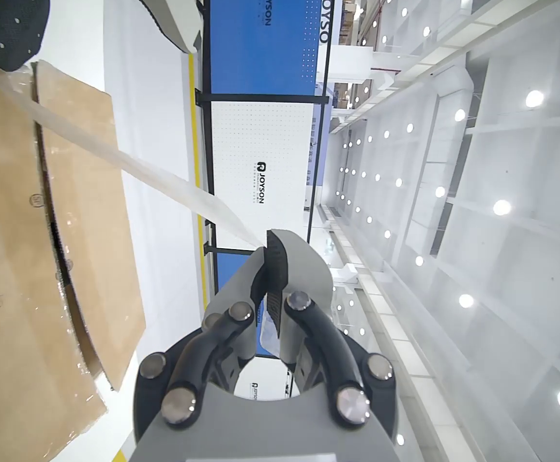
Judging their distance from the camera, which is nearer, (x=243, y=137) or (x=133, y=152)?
(x=133, y=152)

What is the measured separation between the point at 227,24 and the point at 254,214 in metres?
1.682

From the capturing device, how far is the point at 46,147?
0.195 meters

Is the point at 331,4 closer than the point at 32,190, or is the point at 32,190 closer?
the point at 32,190

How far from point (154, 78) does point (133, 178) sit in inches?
27.56

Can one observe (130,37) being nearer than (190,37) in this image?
No

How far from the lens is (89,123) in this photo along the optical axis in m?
0.232

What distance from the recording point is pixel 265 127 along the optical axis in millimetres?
2173

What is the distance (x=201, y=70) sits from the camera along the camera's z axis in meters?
2.067

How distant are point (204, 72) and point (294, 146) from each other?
1.026 metres

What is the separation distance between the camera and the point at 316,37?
1908mm

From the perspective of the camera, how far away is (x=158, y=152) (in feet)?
5.373

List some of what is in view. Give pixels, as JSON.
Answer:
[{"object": "tape", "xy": [133, 162]}]

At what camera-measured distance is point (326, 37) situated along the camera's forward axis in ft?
6.288

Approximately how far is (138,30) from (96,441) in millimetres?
1878

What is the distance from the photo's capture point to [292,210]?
241.0 centimetres

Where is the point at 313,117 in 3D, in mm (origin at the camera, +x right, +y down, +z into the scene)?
(289, -992, 2116)

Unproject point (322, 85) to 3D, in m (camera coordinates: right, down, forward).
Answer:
(0.360, -1.234, 2.034)
